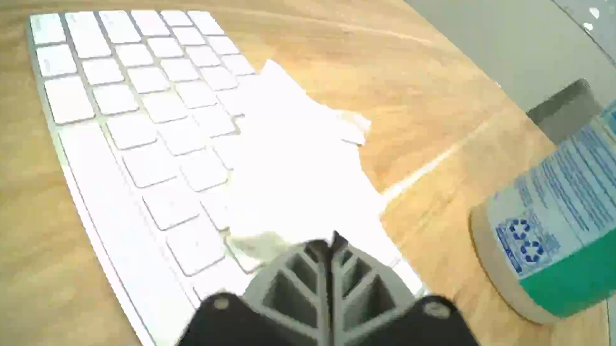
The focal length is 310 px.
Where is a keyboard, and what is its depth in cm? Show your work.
Location: (136, 124)
Endpoints: (73, 200), (238, 145)
Apparent size = √((238 − 73)² + (200 − 145)²) = 174 px
Real size ≈ 6.9 cm
Depth = focal length × real size ÷ apparent size = 310 × 6.9 ÷ 174 = 12.3 cm
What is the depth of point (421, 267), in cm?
17.0
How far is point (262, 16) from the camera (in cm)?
26.7
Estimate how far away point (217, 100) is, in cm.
15.6
